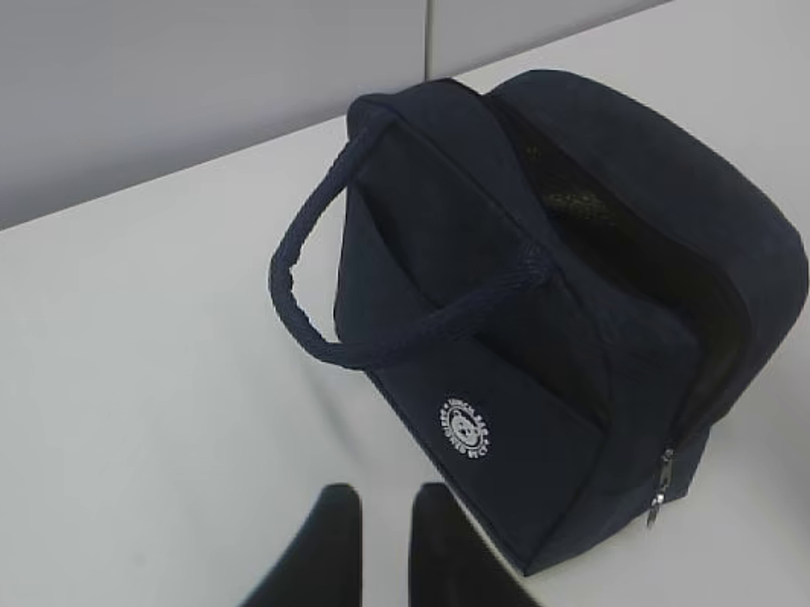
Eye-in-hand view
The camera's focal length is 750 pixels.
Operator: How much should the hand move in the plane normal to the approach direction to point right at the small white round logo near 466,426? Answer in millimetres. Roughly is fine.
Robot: The in-plane displacement from the gripper axis to the small white round logo near 466,426 amounts to 44mm to the right and 103mm down.
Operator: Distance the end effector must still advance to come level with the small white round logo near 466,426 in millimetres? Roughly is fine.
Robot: I'd say 234mm.
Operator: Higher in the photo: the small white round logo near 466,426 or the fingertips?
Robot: In the photo, the small white round logo near 466,426 appears higher than the fingertips.
